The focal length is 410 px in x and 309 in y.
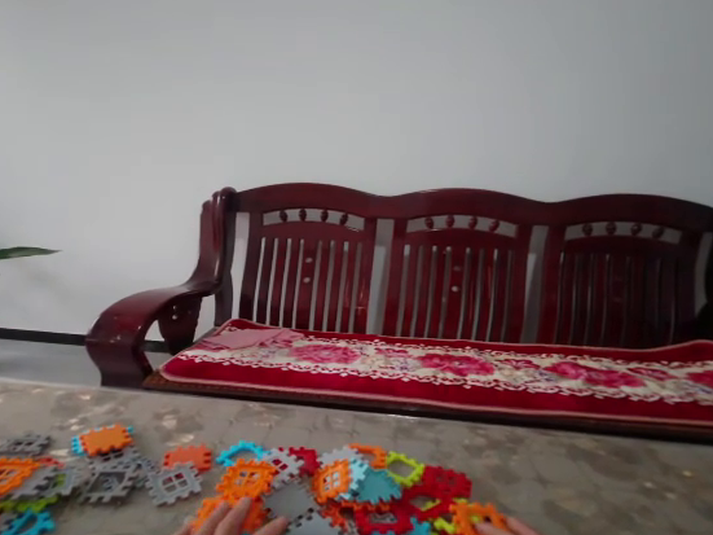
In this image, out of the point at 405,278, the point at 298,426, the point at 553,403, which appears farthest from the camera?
the point at 405,278

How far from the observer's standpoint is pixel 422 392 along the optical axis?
2.909 feet

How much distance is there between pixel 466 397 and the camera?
0.876m

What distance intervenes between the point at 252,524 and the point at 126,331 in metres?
0.669

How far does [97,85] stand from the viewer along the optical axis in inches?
55.33

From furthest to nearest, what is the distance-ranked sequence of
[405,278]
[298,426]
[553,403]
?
[405,278]
[553,403]
[298,426]

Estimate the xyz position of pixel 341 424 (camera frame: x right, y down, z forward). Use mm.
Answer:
(-22, 301, 569)

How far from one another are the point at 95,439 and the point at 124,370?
460 mm

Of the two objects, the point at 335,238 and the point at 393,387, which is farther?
the point at 335,238

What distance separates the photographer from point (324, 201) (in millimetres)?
1379

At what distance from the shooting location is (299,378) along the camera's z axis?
91.8 cm

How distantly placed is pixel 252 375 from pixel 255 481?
0.516 metres

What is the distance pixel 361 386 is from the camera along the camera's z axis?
896mm

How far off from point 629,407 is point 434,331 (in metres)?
0.599

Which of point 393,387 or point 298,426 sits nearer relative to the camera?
point 298,426

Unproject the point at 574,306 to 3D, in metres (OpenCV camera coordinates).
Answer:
(0.718, 0.176, 1.397)

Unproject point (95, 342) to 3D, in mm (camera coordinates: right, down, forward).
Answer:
(-589, 225, 867)

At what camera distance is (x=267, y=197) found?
55.60 inches

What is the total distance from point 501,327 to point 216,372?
0.944 m

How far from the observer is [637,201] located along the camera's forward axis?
1.423 m

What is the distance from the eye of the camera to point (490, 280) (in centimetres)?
139.5

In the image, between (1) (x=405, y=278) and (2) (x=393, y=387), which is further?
(1) (x=405, y=278)

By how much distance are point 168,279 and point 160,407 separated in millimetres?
1069
